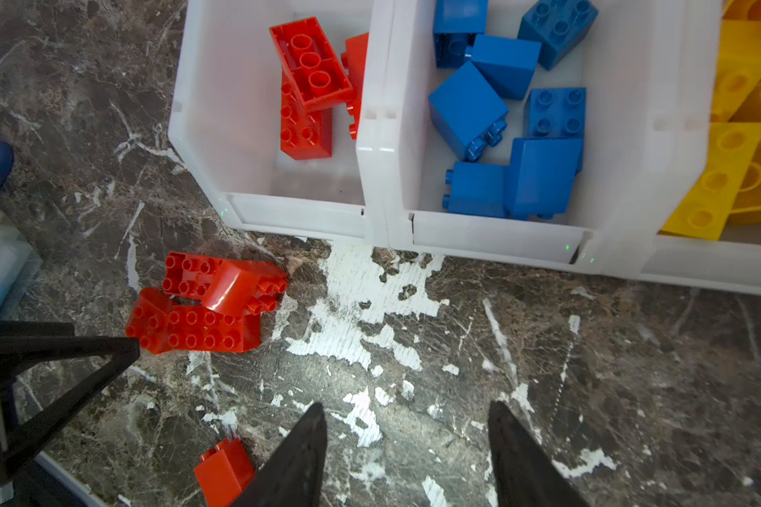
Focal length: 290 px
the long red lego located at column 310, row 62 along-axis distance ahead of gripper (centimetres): 15.1
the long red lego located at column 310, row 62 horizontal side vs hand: left
